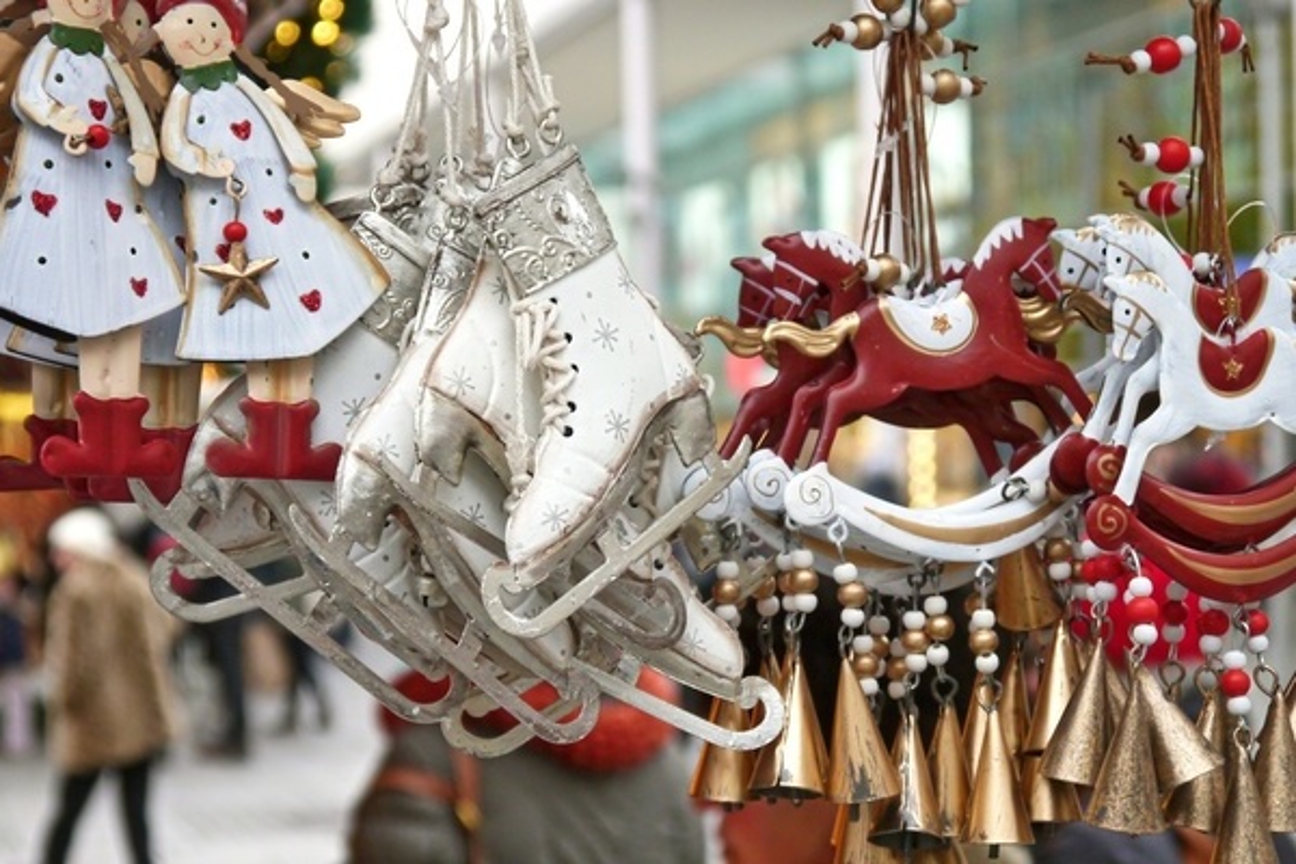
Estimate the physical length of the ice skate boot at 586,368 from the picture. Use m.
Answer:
0.092 m
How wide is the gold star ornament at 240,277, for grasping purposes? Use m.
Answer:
0.016 m
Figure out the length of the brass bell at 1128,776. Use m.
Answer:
0.033 m
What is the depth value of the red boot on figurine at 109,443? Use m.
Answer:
0.647 m
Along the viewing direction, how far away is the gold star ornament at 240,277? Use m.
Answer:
0.647 m
